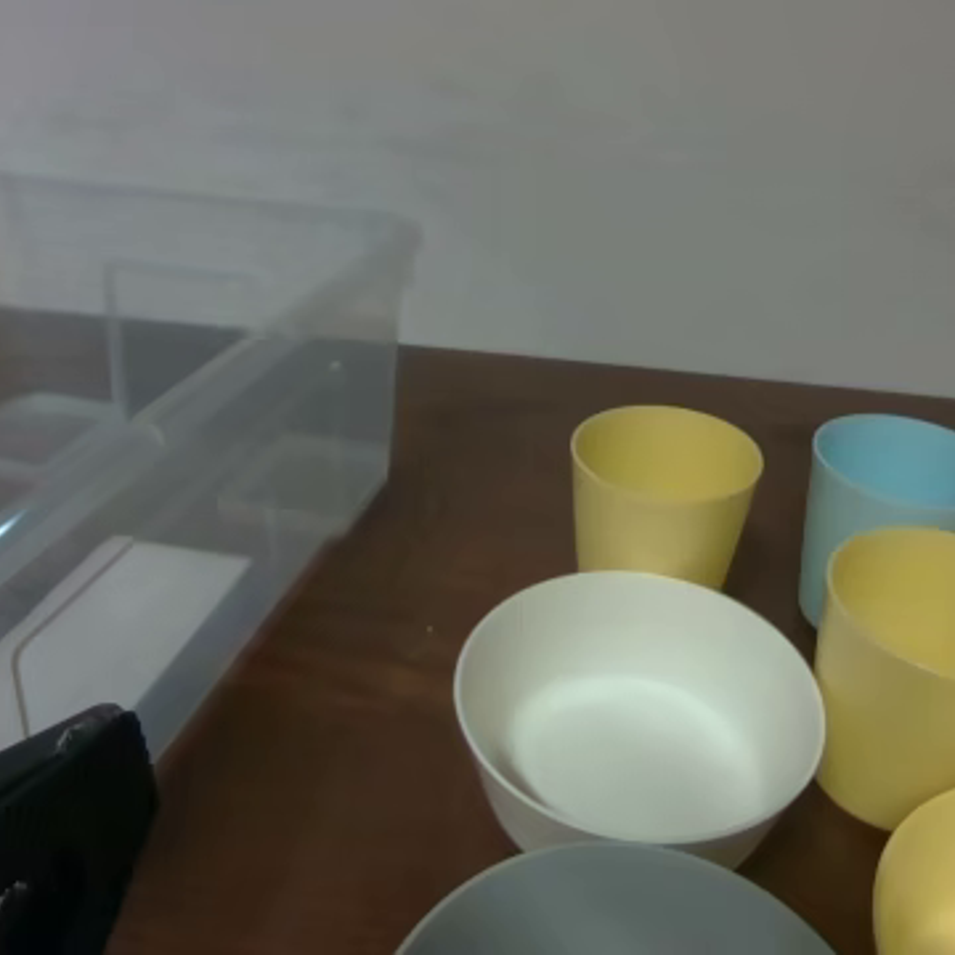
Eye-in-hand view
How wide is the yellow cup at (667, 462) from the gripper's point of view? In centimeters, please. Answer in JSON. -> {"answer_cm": 6.5}
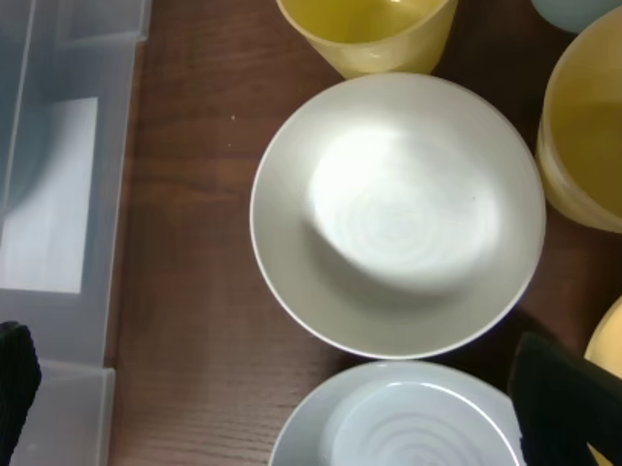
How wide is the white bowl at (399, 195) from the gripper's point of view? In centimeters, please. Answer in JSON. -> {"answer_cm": 11.8}
